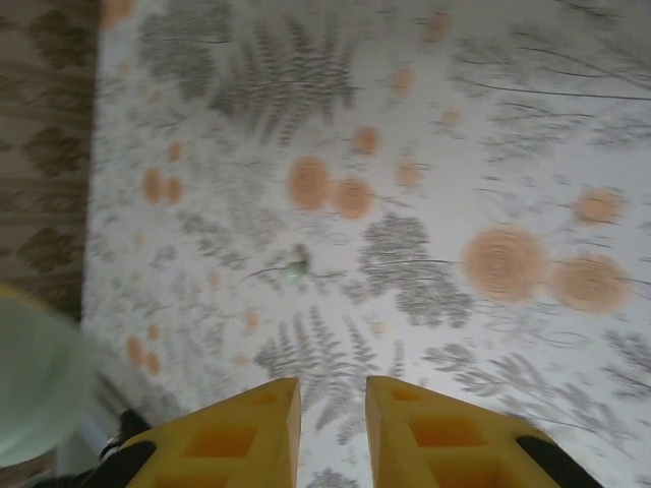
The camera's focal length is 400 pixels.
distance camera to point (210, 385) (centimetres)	39.1
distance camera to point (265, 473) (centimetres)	5.5
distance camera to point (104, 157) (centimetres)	48.8
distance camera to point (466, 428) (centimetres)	6.9
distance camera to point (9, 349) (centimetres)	9.1
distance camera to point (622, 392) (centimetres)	19.1
